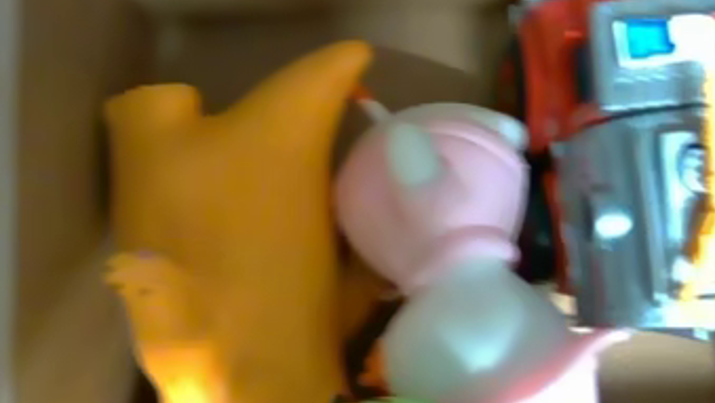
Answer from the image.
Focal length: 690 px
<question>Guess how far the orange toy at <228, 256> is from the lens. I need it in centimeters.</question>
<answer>16.9 centimeters</answer>
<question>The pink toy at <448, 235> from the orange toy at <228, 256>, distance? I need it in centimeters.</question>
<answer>5.5 centimeters</answer>
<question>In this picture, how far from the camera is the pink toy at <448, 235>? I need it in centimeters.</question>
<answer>17.2 centimeters</answer>
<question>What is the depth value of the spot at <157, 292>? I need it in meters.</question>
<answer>0.150 meters</answer>
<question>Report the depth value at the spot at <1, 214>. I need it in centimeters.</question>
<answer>14.2 centimeters</answer>
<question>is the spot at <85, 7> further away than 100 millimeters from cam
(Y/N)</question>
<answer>Y</answer>
